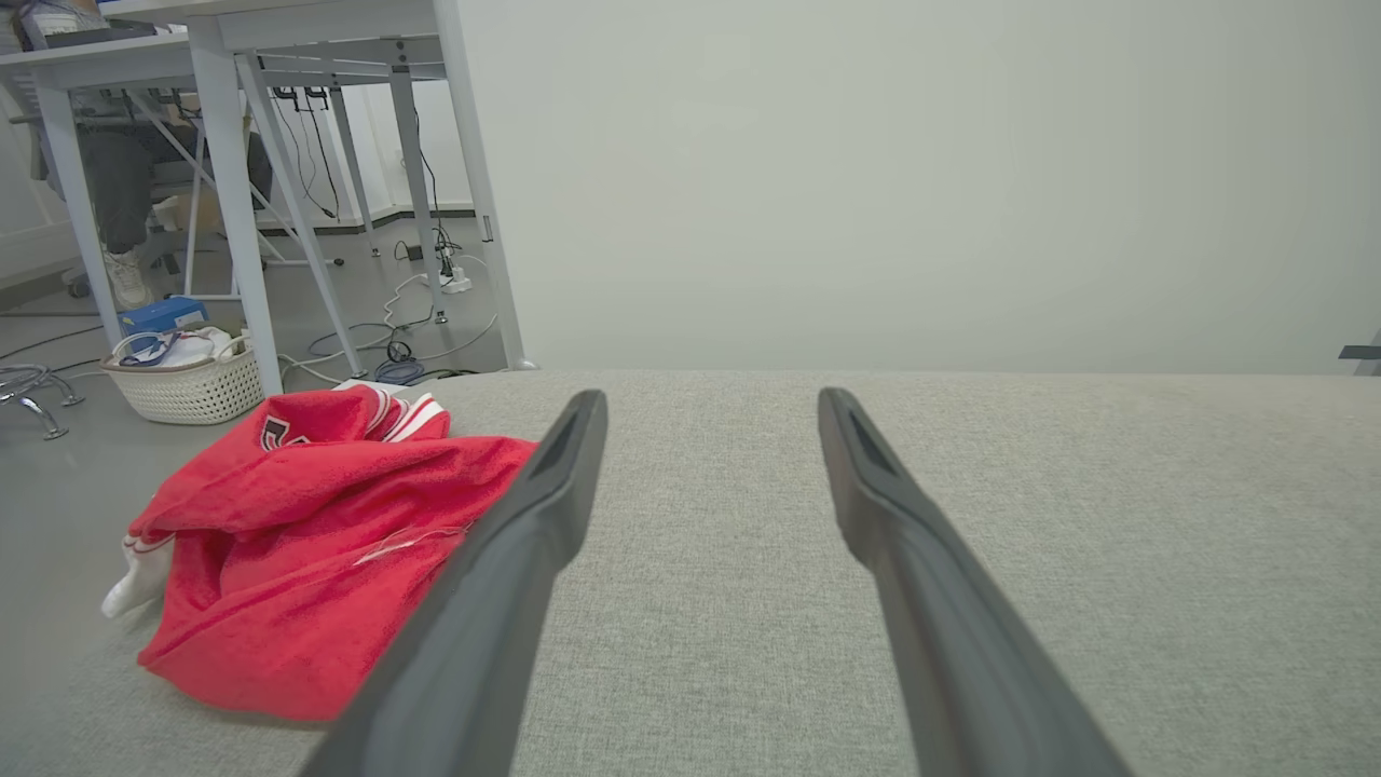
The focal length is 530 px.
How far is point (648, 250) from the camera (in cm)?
68.9
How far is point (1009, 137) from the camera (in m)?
0.579
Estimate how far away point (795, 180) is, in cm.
62.6
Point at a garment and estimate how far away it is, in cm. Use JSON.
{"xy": [313, 540], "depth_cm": 23.7}
